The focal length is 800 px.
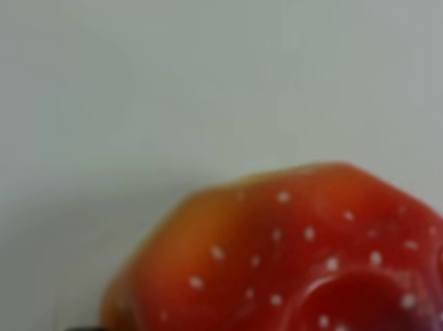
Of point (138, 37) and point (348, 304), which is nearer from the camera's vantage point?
point (348, 304)

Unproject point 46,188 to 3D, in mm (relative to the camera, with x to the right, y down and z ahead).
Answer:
(-34, 4, 158)

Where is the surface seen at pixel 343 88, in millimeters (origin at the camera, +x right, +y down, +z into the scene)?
(25, -16, 163)

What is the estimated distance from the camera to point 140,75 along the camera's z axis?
0.536 ft

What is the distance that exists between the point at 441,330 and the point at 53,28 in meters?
0.10

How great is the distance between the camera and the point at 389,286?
0.332ft

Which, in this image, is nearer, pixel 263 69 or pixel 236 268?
pixel 236 268

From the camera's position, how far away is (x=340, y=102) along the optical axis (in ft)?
0.53

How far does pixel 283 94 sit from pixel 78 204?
0.05m

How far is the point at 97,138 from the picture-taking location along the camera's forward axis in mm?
160

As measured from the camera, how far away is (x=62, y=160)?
159 millimetres

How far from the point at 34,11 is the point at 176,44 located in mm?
30

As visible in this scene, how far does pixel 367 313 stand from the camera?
0.329 ft

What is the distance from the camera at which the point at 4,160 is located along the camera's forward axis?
0.16 m

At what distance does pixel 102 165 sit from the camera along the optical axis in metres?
0.16
